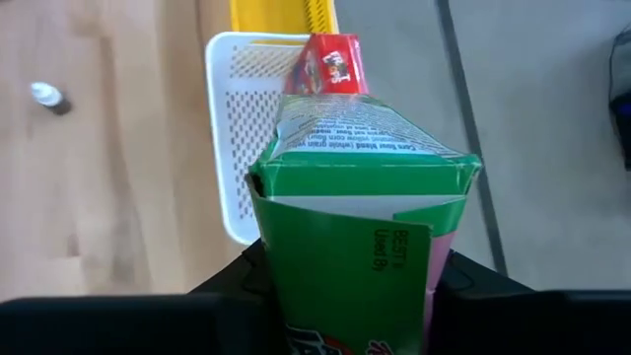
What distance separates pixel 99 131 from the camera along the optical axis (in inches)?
12.63

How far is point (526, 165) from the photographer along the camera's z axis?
170.6cm

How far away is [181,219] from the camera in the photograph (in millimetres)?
333

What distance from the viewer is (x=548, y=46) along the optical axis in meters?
1.917

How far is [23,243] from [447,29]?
6.152 feet

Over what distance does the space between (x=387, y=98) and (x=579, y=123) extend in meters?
1.322

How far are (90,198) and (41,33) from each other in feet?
0.570

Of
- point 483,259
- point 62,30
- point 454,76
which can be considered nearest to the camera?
point 62,30

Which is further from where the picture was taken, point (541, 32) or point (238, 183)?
point (541, 32)

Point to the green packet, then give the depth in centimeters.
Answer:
(357, 219), 5.2 centimeters

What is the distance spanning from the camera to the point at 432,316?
64 mm

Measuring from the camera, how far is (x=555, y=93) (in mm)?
1874

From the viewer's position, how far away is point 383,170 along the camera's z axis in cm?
5.6

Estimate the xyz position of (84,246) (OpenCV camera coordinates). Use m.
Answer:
(-0.218, 0.068, 0.302)

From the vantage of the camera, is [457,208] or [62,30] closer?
[457,208]

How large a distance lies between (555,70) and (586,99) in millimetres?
282

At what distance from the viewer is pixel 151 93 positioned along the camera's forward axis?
1.122 ft

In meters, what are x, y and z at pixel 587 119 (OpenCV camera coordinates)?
(1.661, -0.334, 1.926)
